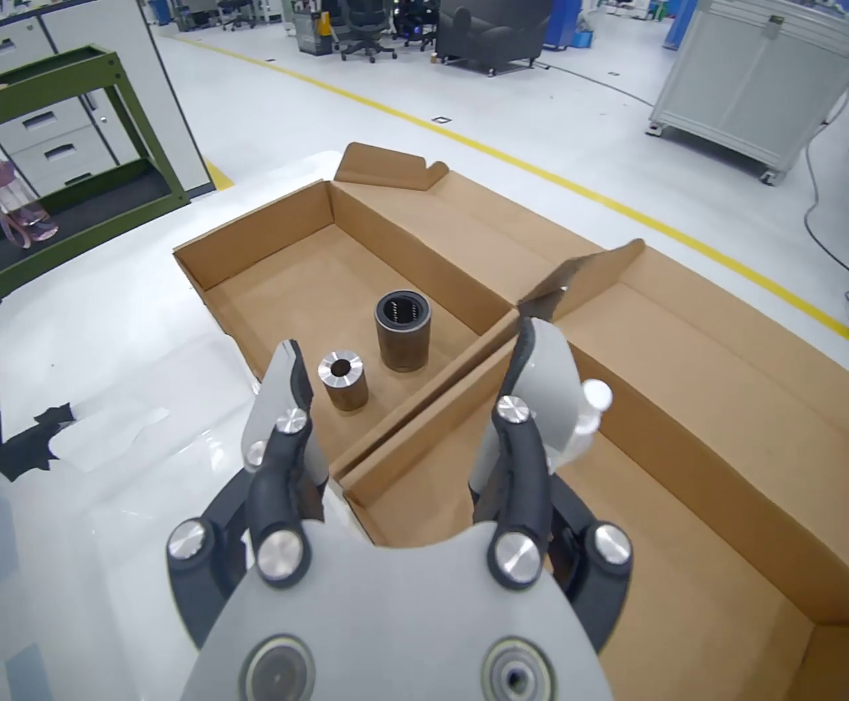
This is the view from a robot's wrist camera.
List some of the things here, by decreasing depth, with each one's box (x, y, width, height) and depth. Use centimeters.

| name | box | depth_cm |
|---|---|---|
| black office chair | [393, 0, 46, 52] | 349.8 |
| black office chair | [339, 0, 58, 63] | 302.2 |
| black armchair | [436, 0, 117, 76] | 272.8 |
| cardboard box | [174, 144, 414, 333] | 42.2 |
| dark metal cylinder | [375, 290, 56, 82] | 31.7 |
| dark metal cylinder | [318, 350, 51, 62] | 29.0 |
| white plastic bottle | [561, 379, 52, 85] | 16.0 |

